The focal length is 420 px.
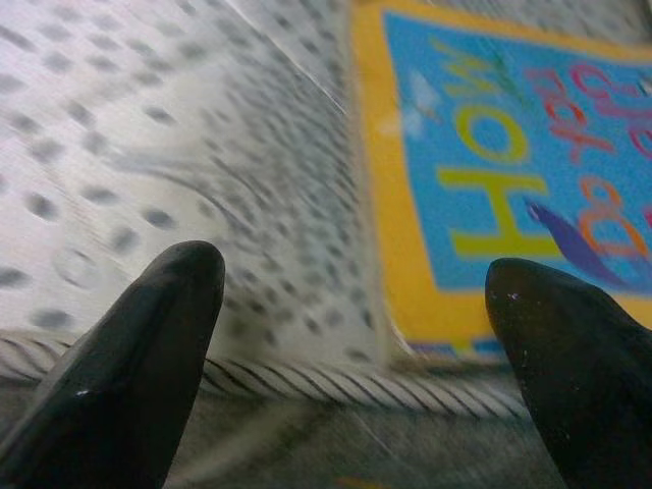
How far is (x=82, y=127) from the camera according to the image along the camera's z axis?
0.129 m

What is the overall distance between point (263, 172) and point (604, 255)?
0.112m

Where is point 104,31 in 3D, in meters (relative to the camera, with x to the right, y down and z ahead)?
(-0.083, -0.077, 0.151)

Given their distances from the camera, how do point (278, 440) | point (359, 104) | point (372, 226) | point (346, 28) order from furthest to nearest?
point (346, 28) → point (359, 104) → point (372, 226) → point (278, 440)

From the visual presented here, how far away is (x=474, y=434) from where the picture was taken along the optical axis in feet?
0.353

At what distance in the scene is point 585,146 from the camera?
0.160m

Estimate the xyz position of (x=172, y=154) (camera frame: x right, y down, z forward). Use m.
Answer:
(-0.050, -0.027, 0.129)

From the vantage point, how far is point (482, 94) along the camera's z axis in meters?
0.164

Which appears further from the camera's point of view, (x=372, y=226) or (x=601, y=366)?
(x=372, y=226)

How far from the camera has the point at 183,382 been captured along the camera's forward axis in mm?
77

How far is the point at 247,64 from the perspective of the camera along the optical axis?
0.155 metres

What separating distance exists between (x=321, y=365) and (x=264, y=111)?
88 millimetres

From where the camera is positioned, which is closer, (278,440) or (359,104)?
(278,440)

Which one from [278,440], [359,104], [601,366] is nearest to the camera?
[601,366]

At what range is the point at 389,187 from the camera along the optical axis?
13.5 centimetres

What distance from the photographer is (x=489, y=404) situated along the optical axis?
107mm

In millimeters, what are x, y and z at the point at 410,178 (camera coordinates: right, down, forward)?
(26, -21, 137)

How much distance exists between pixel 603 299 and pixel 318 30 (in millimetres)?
149

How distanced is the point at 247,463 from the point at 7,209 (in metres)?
0.092

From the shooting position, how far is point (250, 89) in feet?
0.489

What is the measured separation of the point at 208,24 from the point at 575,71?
16.1 centimetres

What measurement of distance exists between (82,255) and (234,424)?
59 millimetres

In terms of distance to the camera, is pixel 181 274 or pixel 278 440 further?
pixel 278 440
